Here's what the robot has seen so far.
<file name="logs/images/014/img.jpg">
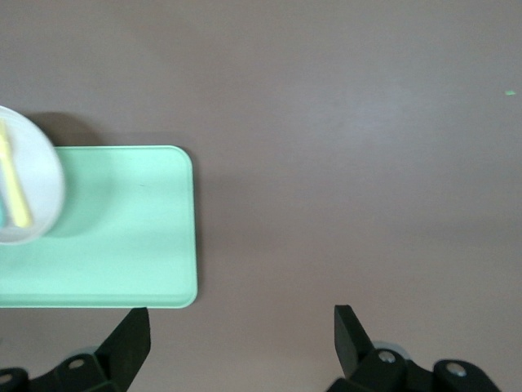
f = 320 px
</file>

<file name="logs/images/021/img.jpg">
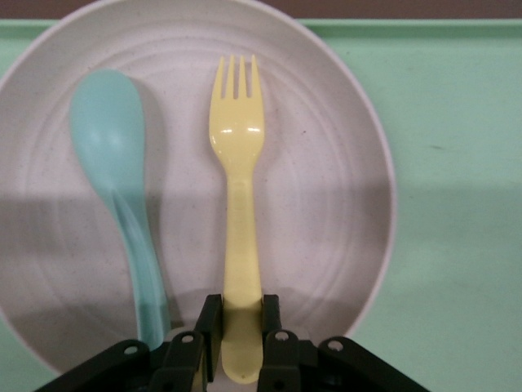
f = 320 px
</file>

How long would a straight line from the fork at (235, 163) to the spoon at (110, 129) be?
6.1 centimeters
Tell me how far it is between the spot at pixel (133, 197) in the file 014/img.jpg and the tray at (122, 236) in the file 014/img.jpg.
7.0 centimeters
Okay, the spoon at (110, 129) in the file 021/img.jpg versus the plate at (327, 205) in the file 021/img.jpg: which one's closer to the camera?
the spoon
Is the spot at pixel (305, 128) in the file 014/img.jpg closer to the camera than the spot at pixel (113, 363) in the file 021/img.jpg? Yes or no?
no
